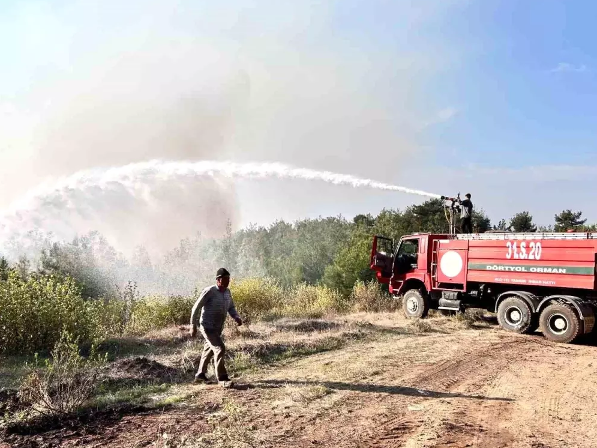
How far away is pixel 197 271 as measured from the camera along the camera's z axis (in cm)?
2827

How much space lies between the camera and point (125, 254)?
28007 mm

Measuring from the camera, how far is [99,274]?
2425 centimetres

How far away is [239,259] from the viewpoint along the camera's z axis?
3352 cm

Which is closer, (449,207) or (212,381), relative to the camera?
(212,381)

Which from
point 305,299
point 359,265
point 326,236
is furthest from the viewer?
point 326,236

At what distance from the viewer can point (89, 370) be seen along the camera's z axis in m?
6.95

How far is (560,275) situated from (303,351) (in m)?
6.89

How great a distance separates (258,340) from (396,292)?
8.02 metres

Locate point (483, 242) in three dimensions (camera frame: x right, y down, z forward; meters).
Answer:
(5.36, 0.54, 13.45)

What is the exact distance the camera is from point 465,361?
29.0 feet

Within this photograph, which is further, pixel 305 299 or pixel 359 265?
pixel 359 265

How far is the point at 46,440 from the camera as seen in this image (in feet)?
15.8

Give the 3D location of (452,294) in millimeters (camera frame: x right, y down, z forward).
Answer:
(4797, 2202, 14417)

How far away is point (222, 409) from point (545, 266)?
31.8 feet

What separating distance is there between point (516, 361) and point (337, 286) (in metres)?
14.2

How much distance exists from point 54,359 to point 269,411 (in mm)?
2954

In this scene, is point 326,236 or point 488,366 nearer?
point 488,366

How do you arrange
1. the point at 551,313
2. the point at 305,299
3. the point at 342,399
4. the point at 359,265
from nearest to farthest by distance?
the point at 342,399, the point at 551,313, the point at 305,299, the point at 359,265

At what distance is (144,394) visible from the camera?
652cm

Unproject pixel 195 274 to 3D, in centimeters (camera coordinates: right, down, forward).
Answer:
(-617, 305, 2779)

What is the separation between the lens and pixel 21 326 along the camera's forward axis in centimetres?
915

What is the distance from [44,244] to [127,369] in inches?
773
